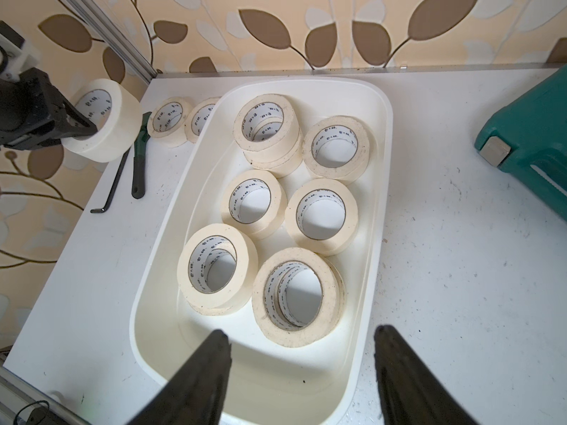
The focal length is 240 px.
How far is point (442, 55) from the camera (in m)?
0.44
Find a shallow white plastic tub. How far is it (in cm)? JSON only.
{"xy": [288, 385], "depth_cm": 33.9}
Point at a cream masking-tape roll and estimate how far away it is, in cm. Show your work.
Pixel: (102, 101)
Edges: (90, 159), (116, 82)
Size in pixels = √((116 − 90)² + (159 − 82)²) = 81 px
Real size ≈ 10.8 cm
Depth = focal length × real size / size in pixels = 240 × 10.8 / 81 = 32.0 cm
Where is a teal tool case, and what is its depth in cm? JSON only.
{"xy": [558, 139], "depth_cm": 31.7}
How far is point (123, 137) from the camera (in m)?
0.34
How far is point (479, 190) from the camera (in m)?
0.37
